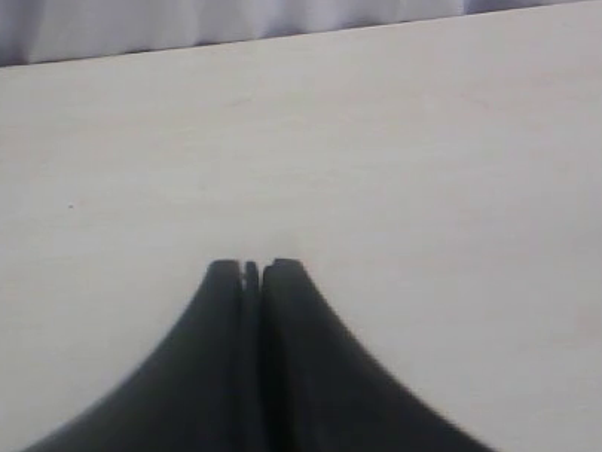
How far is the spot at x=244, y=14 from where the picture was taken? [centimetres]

65.5cm.

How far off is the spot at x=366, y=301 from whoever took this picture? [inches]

15.8in.

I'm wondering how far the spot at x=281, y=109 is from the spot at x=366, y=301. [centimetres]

22.2cm.

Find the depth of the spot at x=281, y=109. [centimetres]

57.3cm.

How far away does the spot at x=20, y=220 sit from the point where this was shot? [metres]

0.482m.

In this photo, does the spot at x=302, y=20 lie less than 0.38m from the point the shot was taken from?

No.

